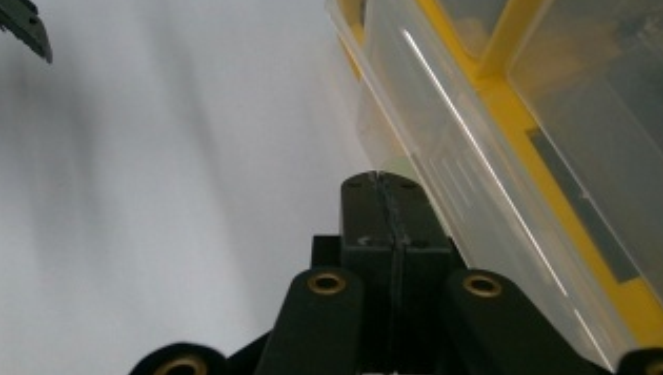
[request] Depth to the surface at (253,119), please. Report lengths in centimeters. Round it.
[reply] The camera is 32 cm from the surface at (253,119).
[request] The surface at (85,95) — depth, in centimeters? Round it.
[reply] It's 32 cm away.
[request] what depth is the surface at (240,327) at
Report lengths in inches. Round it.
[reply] Somewhere near 10 in.
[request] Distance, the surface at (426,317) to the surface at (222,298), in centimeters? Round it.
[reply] It's about 20 cm.
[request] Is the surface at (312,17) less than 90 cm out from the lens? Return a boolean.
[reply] true
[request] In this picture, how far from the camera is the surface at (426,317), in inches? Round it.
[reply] About 3 in from the camera.
